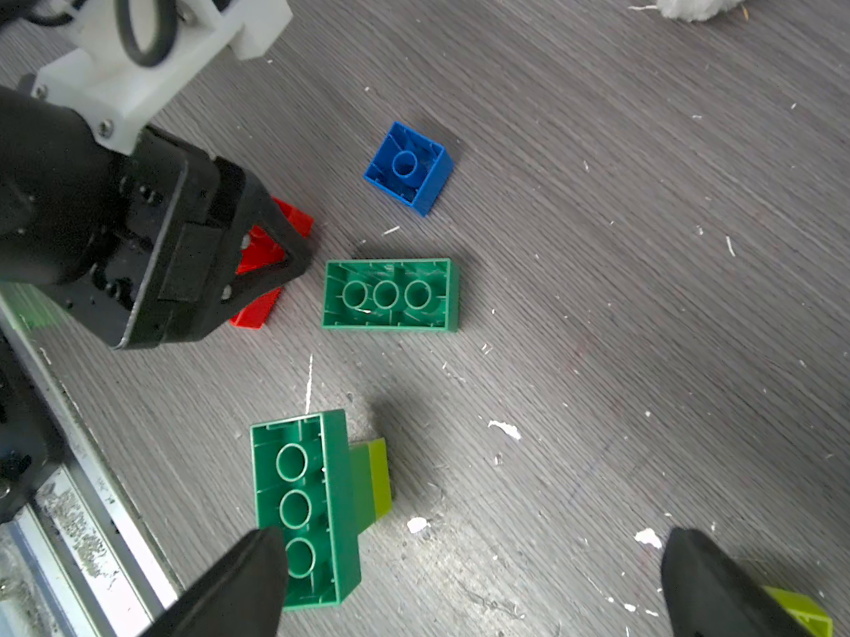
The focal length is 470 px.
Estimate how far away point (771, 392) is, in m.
0.20
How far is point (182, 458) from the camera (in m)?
0.26
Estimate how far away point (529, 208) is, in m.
0.24
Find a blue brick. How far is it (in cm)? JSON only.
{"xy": [412, 164], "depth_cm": 23.8}
